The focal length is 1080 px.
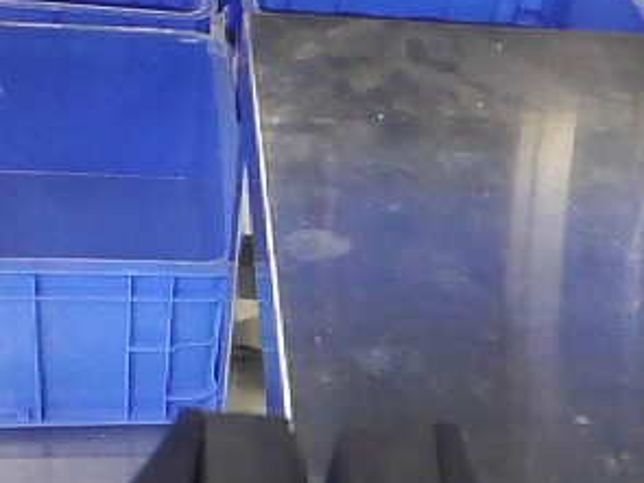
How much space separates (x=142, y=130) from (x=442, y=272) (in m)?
0.722

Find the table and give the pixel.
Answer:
[599, 261]

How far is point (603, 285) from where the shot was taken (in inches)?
16.39

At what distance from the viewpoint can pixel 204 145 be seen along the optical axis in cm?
109.8

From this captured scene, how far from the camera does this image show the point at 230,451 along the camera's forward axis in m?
0.112

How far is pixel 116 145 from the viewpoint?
108.8 centimetres

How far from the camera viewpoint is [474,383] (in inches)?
14.38

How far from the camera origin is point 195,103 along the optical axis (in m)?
1.069

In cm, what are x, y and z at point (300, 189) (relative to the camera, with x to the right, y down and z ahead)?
(-0.9, -2.2, 43.7)

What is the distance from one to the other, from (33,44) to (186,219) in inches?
8.75

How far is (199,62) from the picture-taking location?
1040 mm

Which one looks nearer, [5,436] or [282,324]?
[282,324]

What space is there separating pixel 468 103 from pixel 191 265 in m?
0.296

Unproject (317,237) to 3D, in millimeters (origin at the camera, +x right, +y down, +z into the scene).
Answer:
(-2, -2, 413)

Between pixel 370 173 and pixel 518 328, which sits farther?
pixel 370 173

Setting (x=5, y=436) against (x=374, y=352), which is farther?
(x=5, y=436)

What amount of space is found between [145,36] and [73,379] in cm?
37.2

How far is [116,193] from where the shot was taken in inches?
42.38
